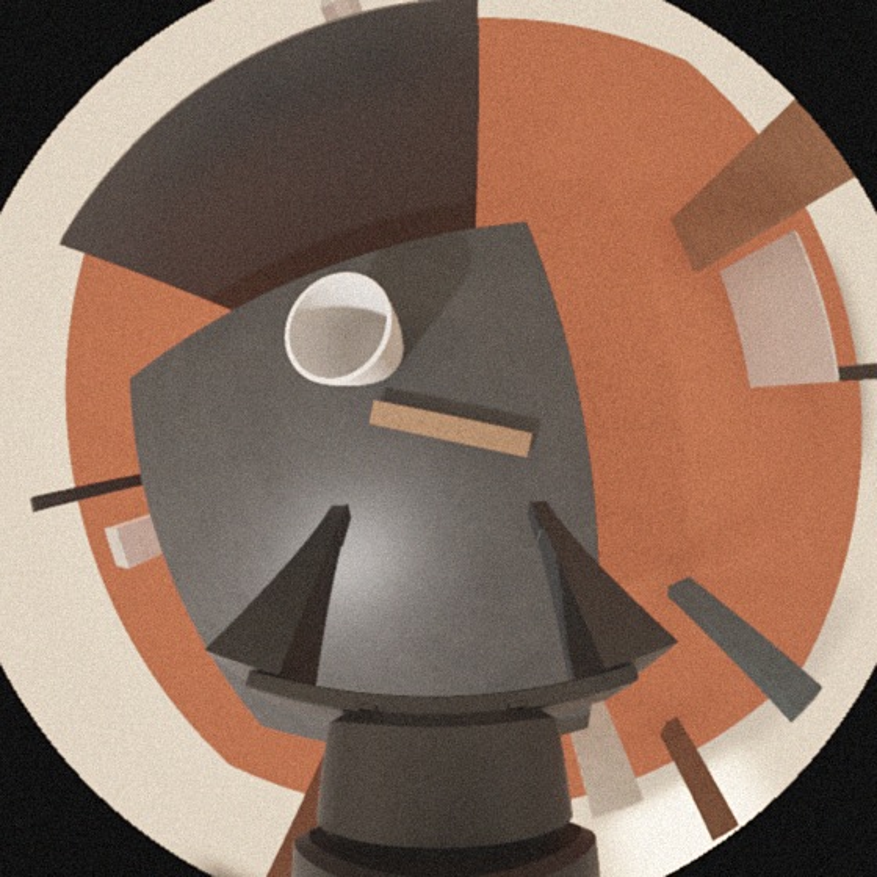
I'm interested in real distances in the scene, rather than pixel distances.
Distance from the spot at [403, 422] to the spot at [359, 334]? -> approx. 11.8 cm
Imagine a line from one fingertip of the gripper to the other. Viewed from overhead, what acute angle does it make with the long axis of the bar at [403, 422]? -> approx. 13°
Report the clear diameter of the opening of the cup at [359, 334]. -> approx. 9.1 cm
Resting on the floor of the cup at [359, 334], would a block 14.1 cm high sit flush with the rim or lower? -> no
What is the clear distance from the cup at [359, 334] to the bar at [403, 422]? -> approx. 1.9 cm
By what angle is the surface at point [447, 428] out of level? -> approx. 0°
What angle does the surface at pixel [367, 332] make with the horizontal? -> approx. 1°
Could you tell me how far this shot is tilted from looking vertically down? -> approx. 6°
